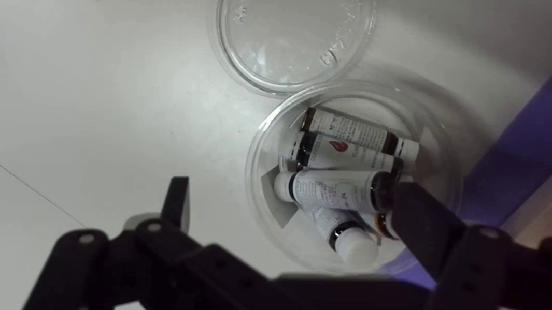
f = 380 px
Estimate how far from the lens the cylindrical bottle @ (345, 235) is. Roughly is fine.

23 centimeters or so.

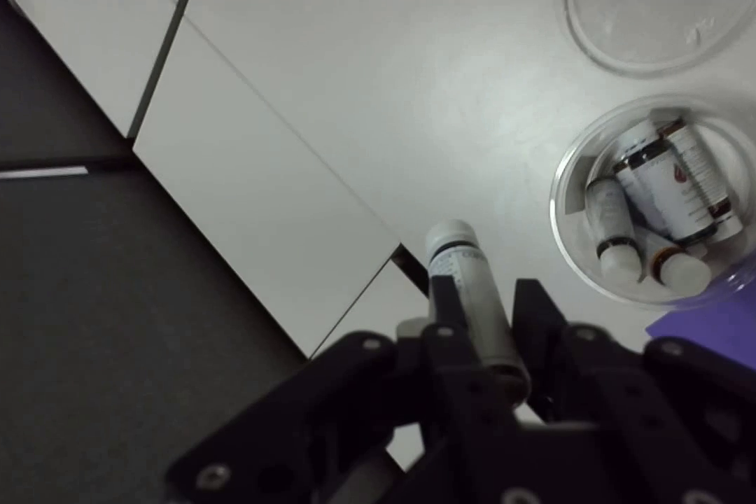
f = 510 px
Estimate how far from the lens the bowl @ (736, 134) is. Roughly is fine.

32 centimeters or so.

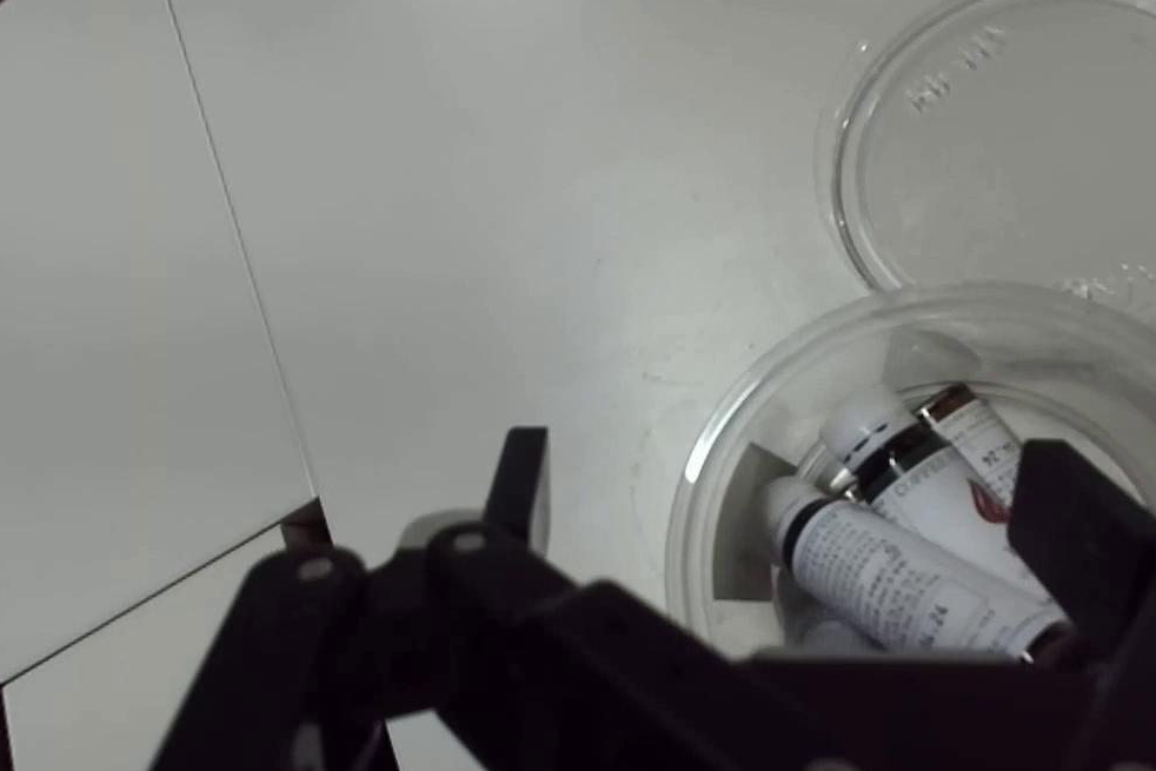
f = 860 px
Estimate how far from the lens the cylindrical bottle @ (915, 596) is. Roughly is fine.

18 centimeters or so.

